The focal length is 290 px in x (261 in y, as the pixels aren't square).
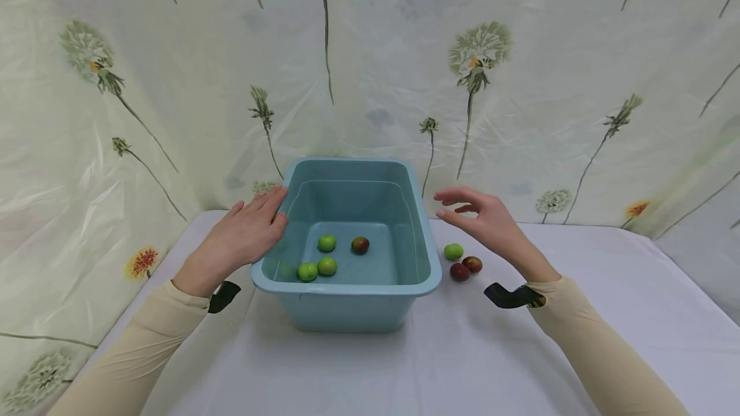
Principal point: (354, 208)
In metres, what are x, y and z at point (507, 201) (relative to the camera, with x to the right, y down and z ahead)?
(0.329, -0.017, 0.617)

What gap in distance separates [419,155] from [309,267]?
31.8 centimetres

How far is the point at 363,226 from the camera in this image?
0.628 m

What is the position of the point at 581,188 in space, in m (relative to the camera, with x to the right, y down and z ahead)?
(0.475, -0.048, 0.601)

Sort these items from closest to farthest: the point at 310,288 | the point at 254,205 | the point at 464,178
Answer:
the point at 310,288 → the point at 254,205 → the point at 464,178

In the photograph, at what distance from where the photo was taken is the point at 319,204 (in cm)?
60.7

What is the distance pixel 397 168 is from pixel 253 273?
338mm

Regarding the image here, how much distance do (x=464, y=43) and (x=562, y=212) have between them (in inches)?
18.53

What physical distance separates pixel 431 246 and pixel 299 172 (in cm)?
27.8

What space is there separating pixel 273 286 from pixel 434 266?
19.0 cm

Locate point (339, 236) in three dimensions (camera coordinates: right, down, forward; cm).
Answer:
(-3.4, 6.7, 60.7)

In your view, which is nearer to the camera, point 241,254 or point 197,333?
point 241,254

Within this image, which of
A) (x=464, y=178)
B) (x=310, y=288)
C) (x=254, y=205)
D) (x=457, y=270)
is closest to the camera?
(x=310, y=288)

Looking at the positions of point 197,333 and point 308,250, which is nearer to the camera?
point 197,333

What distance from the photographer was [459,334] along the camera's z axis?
445mm

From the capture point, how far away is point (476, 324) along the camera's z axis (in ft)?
1.496

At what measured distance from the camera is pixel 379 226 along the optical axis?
626mm

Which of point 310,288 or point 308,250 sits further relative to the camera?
point 308,250

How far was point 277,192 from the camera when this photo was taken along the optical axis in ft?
1.444

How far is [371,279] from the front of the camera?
51.5cm

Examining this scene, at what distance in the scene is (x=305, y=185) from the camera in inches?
22.98

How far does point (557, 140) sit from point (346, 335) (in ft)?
1.708

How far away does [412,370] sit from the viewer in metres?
0.408
